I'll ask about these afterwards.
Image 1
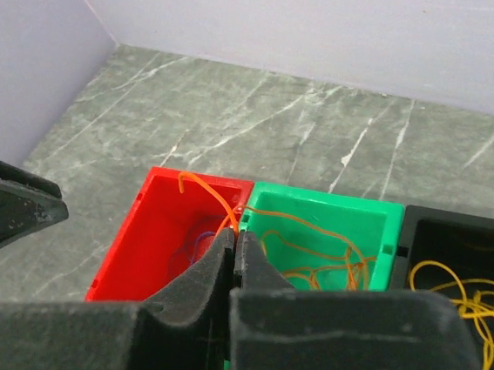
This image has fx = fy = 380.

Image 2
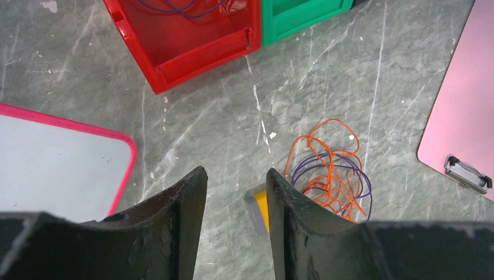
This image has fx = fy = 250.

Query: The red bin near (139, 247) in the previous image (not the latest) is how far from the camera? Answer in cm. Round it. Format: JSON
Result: {"result_cm": 37}
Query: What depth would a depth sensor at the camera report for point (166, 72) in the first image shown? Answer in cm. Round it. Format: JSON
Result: {"result_cm": 59}
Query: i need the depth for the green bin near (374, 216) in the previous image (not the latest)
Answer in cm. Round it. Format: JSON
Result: {"result_cm": 27}
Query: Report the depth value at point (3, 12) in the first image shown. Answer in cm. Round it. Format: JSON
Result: {"result_cm": 57}
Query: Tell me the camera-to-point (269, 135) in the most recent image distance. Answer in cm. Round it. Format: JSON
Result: {"result_cm": 30}
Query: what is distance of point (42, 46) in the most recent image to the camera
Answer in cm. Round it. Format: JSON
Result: {"result_cm": 24}
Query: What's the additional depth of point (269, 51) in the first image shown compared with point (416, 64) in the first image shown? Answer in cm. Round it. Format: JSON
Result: {"result_cm": 11}
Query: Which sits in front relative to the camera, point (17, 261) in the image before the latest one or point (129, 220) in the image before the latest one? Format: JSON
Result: {"result": "point (129, 220) in the image before the latest one"}
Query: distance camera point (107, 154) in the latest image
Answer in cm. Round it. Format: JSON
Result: {"result_cm": 21}
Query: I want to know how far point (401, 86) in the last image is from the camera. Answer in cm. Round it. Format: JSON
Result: {"result_cm": 35}
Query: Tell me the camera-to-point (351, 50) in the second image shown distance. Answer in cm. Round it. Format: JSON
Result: {"result_cm": 33}
